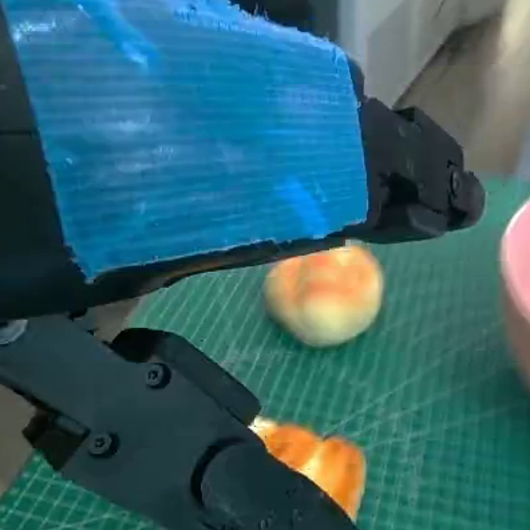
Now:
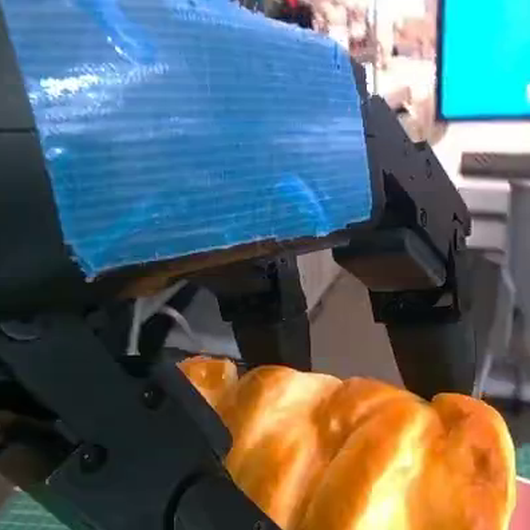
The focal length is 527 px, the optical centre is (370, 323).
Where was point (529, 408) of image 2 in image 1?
out of view
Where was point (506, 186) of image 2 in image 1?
out of view
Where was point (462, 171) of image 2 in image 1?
out of view
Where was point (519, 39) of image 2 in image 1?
out of view
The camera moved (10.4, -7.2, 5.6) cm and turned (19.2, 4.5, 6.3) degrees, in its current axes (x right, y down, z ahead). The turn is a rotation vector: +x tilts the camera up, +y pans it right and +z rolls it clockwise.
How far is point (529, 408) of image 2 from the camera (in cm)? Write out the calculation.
In image 1: out of view, so can't triangulate
Estimated depth ≈ 161.0 cm
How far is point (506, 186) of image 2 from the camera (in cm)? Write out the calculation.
In image 1: out of view, so can't triangulate
Estimated depth ≈ 106.4 cm
